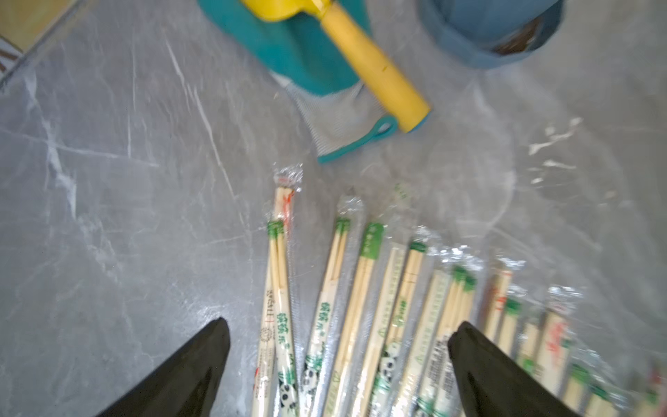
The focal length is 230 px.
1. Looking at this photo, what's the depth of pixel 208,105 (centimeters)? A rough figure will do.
approximately 18 centimeters
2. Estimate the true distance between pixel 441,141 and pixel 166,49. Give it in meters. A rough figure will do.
approximately 0.23 meters
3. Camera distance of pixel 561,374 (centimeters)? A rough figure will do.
approximately 19 centimeters
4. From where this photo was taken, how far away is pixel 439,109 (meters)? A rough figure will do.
approximately 0.20 meters
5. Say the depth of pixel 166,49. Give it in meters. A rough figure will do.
approximately 0.18 meters
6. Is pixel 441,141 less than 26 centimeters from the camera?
yep
